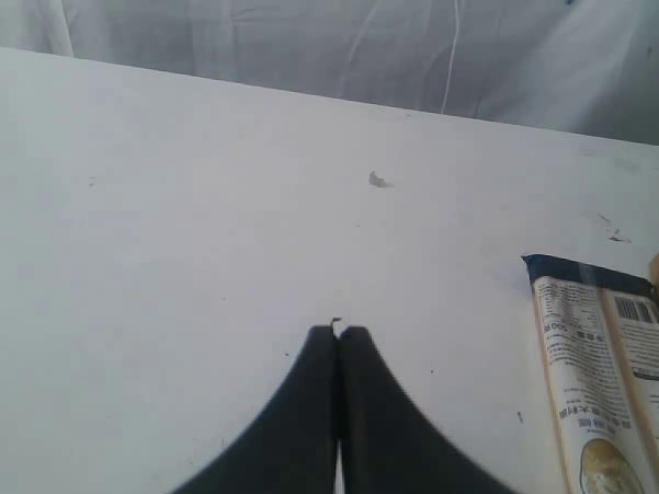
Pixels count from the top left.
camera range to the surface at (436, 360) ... 34.1 centimetres
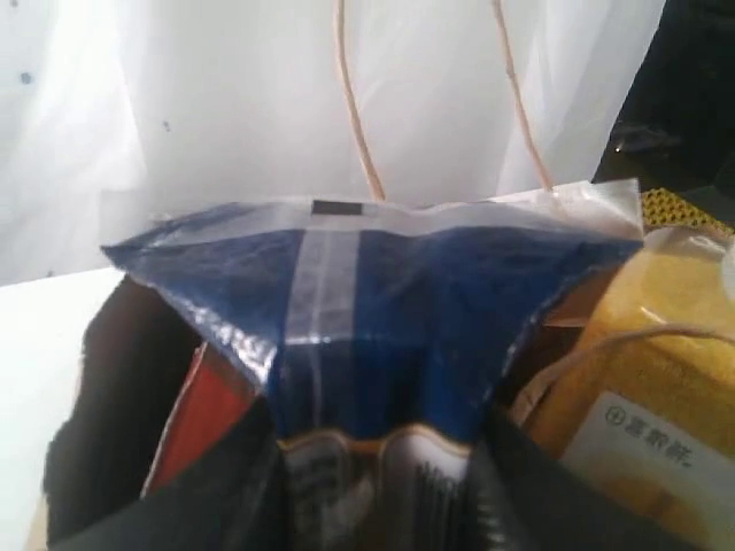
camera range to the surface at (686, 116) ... 237.9 centimetres
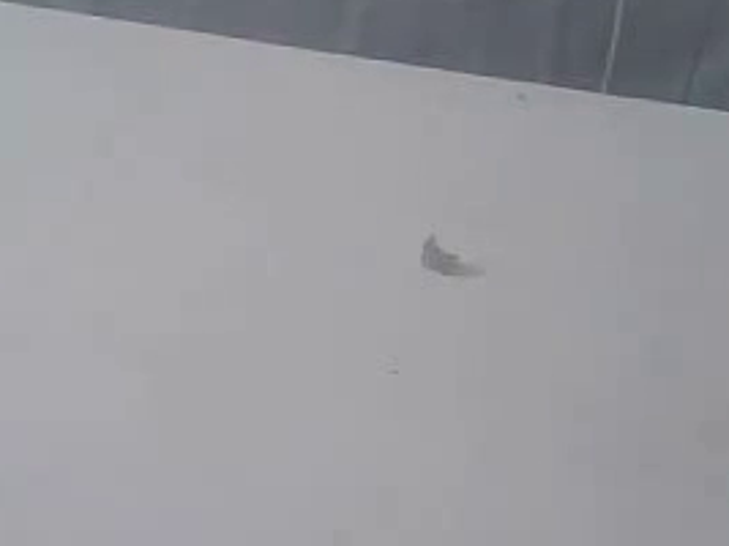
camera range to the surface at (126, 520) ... 37.0 centimetres
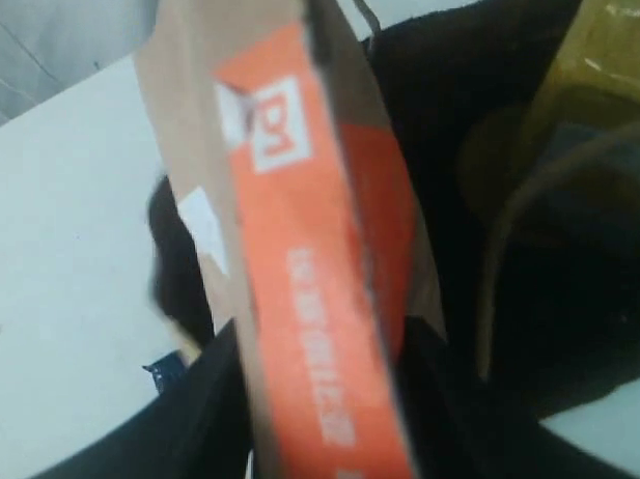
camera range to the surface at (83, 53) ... 62.6 centimetres
